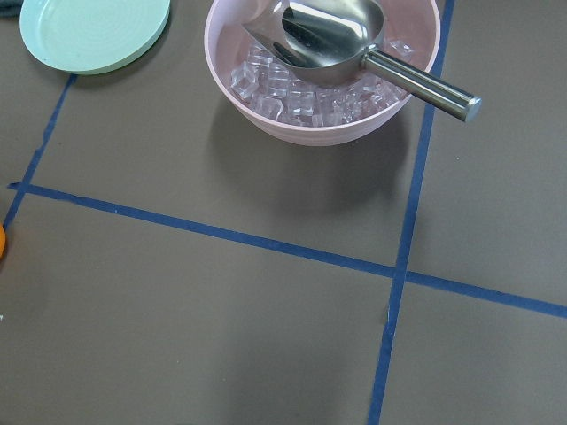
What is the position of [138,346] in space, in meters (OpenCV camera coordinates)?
(-0.135, 0.126, 0.380)

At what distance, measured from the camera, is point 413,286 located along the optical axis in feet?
1.219

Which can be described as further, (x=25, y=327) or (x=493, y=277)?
(x=25, y=327)

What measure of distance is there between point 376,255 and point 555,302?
0.517 ft

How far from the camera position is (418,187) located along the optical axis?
39.7 centimetres

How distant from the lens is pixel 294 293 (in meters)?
0.380

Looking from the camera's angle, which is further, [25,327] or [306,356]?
[25,327]

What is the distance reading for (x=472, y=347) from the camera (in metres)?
0.353

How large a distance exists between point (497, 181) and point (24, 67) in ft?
1.779

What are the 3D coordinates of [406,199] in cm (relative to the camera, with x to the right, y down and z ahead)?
(11.7, -1.1, 39.5)

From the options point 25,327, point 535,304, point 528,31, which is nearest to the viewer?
point 535,304

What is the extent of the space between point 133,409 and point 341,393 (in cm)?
18.5

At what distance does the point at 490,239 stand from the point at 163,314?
1.024 feet

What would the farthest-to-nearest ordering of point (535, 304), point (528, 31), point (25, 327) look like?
1. point (528, 31)
2. point (25, 327)
3. point (535, 304)

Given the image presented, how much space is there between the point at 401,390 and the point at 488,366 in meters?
0.077

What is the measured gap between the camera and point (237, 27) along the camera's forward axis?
0.393 metres

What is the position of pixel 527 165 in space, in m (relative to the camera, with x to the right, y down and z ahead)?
(0.234, -0.044, 0.393)

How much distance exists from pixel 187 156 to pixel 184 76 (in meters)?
0.099

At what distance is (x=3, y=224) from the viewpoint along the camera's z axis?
1.409 feet

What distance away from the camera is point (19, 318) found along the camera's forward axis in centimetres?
39.9

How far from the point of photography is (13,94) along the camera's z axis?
0.477 m

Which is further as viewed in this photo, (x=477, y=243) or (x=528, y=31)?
(x=528, y=31)

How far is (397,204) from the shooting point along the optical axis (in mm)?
395
